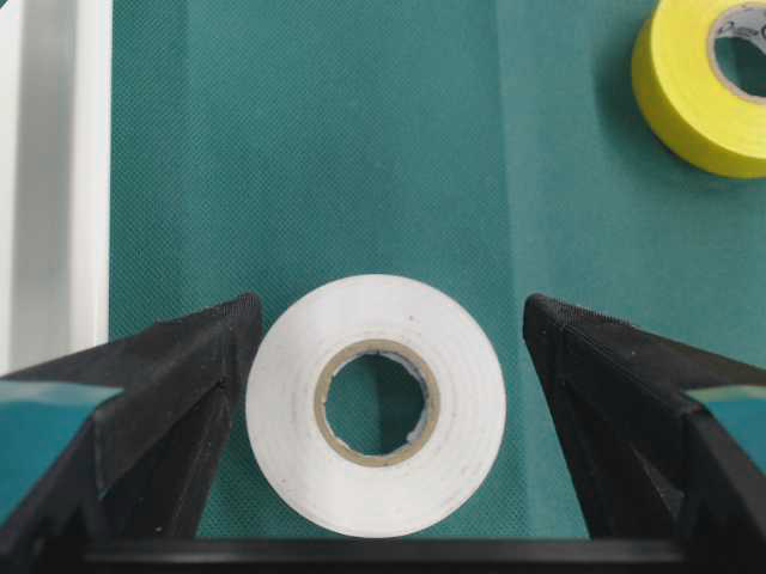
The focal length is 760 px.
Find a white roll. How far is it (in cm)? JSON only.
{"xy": [397, 493], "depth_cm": 21.6}
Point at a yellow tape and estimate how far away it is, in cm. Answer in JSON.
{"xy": [711, 122], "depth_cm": 24.2}
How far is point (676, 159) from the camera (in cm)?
26.0
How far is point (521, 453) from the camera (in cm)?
23.8
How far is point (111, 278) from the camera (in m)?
0.239
